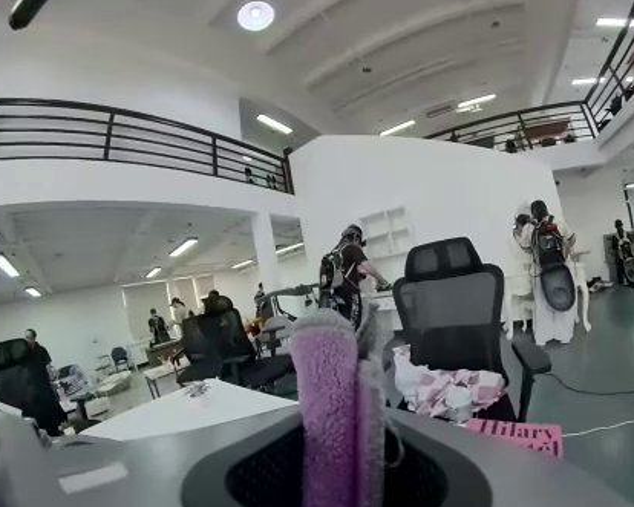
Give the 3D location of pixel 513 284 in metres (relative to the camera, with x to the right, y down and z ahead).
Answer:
(2.300, 0.276, 2.146)

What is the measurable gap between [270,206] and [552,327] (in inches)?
171.07

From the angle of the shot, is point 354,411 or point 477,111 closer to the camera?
point 354,411

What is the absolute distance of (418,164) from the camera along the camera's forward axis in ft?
10.120

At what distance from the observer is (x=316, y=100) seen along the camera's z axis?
616.8 cm

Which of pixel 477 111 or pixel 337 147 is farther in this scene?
pixel 477 111

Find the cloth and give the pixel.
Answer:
[325, 480]

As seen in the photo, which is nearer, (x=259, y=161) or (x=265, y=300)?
(x=265, y=300)

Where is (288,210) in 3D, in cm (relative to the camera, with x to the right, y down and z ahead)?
(-51.9, -78.7, 429.6)

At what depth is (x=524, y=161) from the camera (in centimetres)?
229.9

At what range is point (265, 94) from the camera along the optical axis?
15.505 feet

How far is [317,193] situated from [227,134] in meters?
1.949

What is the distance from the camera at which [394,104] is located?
6.582 meters

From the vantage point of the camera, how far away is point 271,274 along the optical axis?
3.609 metres

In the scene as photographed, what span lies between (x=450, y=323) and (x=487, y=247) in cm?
229.6

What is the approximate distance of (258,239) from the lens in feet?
12.352

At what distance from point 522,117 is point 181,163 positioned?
20.605 ft

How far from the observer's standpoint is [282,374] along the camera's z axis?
168.8 centimetres
